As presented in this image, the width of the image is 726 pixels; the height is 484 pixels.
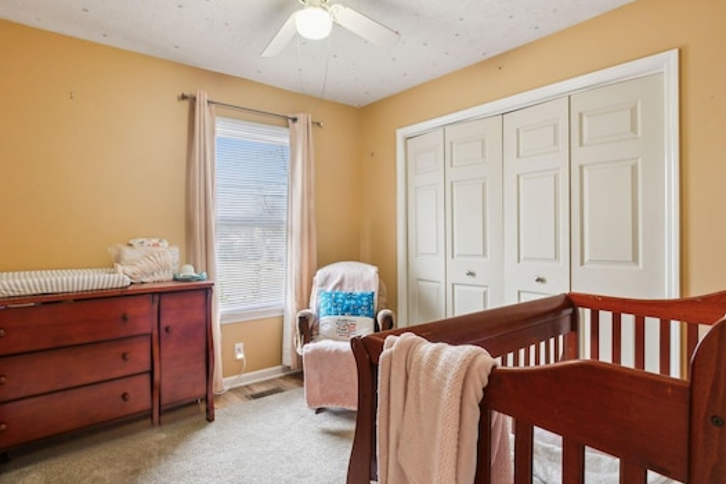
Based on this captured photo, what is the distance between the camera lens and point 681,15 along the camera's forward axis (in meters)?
2.01

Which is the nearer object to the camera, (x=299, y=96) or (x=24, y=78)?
(x=24, y=78)

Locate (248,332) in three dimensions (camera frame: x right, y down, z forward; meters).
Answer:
(-0.91, 0.72, 3.15)

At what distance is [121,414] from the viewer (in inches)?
85.1

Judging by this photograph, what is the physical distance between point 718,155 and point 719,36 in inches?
21.2

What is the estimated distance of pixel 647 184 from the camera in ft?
7.03

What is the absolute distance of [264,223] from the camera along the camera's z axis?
322 centimetres

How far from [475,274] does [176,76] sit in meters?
2.52

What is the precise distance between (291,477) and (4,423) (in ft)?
4.49

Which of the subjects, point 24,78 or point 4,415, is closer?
point 4,415

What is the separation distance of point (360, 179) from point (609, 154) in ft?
6.82

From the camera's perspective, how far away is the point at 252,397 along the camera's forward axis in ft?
9.40

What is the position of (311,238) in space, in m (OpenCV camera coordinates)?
(-0.43, -0.03, 3.35)

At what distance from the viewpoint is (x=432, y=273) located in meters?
3.22

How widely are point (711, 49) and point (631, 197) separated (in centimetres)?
73

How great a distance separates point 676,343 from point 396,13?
2.22 metres

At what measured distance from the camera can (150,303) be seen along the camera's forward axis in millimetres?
2253

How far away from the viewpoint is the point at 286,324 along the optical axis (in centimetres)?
327

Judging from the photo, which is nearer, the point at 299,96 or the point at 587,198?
the point at 587,198

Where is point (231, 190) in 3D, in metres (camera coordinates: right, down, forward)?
(-1.00, -0.39, 3.04)

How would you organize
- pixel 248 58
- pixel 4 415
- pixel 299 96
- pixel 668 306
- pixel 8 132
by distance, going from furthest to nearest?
1. pixel 299 96
2. pixel 248 58
3. pixel 8 132
4. pixel 4 415
5. pixel 668 306

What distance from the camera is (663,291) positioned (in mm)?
2088

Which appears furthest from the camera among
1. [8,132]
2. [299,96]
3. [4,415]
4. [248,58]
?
[299,96]
